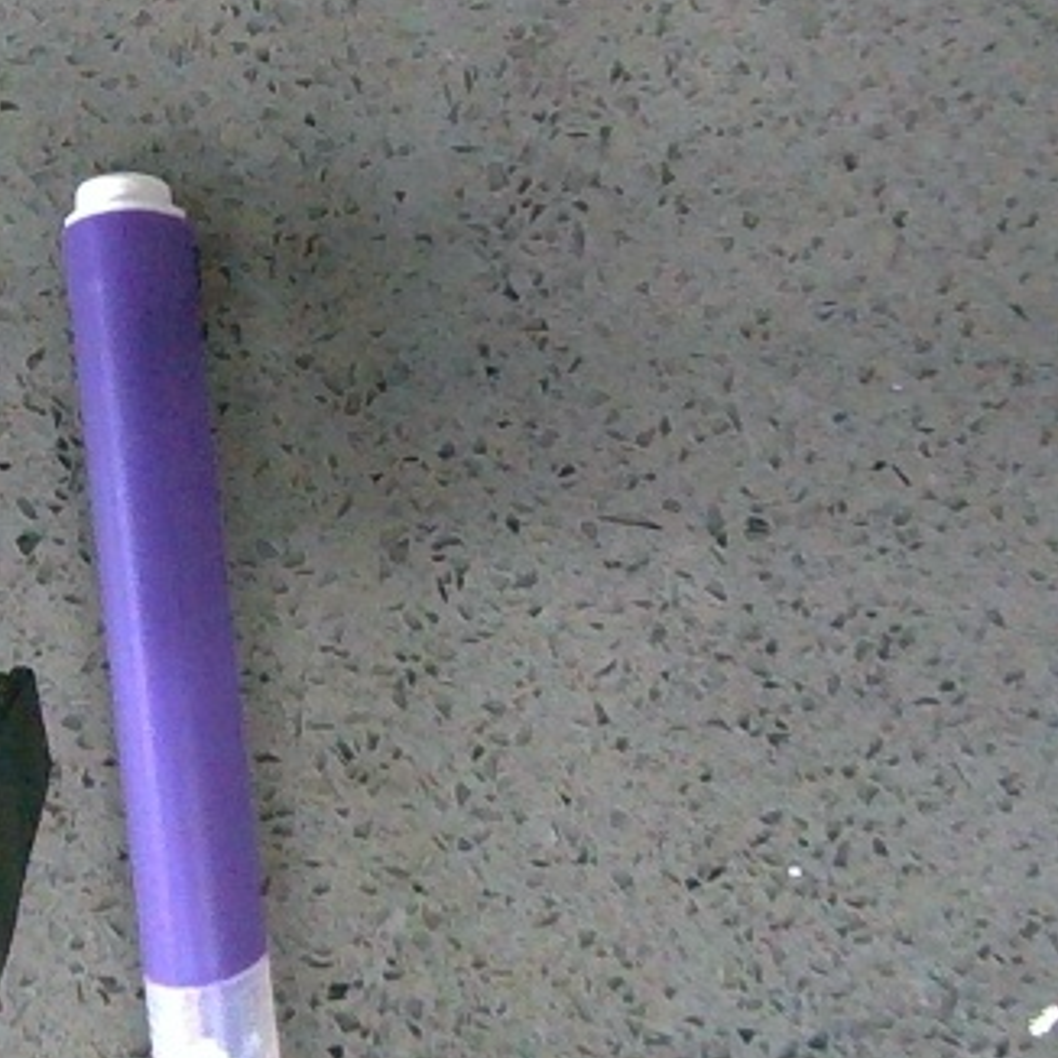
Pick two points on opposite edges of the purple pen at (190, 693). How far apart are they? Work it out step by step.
Real size ≈ 1.4 cm
Endpoints: (114, 702), (237, 689)
Size in pixels = √((237 - 114)² + (702 - 689)²) = 124 px
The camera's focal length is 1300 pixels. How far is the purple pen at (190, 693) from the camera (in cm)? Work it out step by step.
Distance = focal length × real size / size in pixels = 1300 × 1.4 / 124 = 14.7 cm
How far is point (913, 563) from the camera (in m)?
0.171
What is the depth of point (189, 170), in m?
0.169
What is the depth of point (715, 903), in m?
0.165
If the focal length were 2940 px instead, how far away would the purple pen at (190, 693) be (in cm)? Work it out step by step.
Distance = focal length × real size / size in pixels = 2940 × 1.4 / 124 = 33.2 cm
